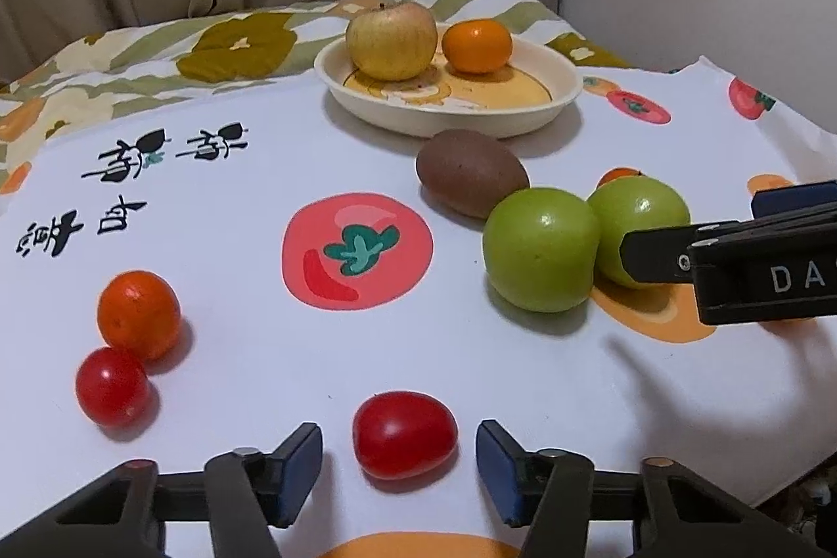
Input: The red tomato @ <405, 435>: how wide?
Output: Roughly 3.4 centimetres
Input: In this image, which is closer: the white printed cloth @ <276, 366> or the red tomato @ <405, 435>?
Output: The red tomato
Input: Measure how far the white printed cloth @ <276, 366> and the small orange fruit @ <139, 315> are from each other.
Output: Roughly 6.1 centimetres
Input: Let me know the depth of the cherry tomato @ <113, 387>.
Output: Roughly 16.2 centimetres
